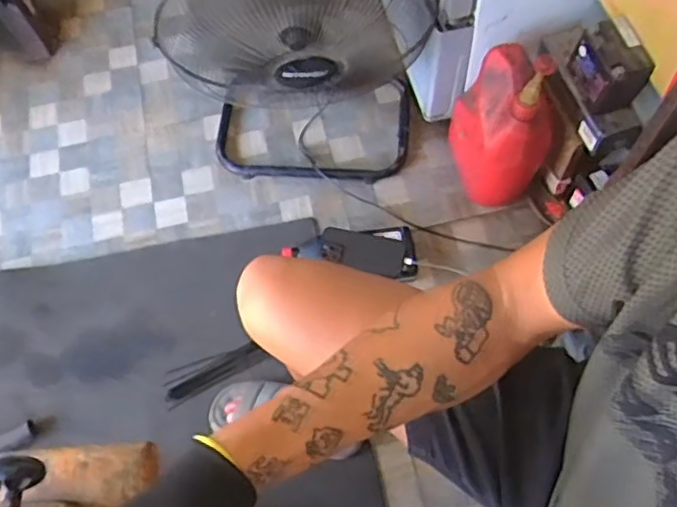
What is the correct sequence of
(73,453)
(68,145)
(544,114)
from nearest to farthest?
(73,453) → (544,114) → (68,145)

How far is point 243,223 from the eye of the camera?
1.351 meters

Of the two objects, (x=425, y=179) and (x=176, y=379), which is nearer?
(x=176, y=379)

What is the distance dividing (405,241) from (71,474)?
0.753m

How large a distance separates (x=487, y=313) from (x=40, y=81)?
146.5cm

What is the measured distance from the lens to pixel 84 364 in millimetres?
1222

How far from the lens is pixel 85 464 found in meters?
0.699

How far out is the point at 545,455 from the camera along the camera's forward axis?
61.1cm

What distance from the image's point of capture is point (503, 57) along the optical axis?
1.090 metres

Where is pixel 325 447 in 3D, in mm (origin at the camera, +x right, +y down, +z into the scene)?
(-9, 132, 430)

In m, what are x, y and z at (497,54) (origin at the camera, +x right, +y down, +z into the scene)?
(0.278, -0.347, 1.099)

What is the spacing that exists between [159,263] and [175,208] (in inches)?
5.49

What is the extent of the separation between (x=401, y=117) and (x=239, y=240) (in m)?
0.472

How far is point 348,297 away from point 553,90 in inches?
26.02

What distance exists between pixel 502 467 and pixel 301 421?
0.936ft

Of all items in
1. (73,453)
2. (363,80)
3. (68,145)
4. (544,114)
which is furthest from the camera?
(68,145)

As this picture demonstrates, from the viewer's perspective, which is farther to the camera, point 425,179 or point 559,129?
point 425,179

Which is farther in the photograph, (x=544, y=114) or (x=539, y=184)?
(x=539, y=184)

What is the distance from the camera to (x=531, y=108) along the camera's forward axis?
40.88 inches

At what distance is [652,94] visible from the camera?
101.6 centimetres

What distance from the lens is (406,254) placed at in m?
1.234

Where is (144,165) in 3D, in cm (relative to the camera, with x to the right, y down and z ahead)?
(-44.3, -20.1, 143.7)

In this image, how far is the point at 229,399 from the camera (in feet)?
3.813
